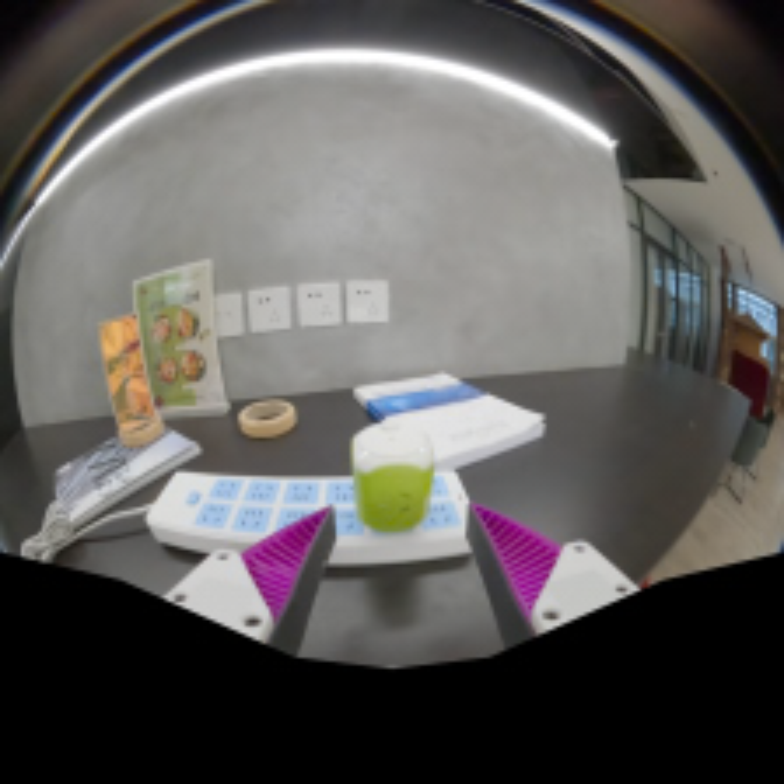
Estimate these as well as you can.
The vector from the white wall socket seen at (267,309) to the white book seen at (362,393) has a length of 260 millimeters.
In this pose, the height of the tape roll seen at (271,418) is 28 millimeters.
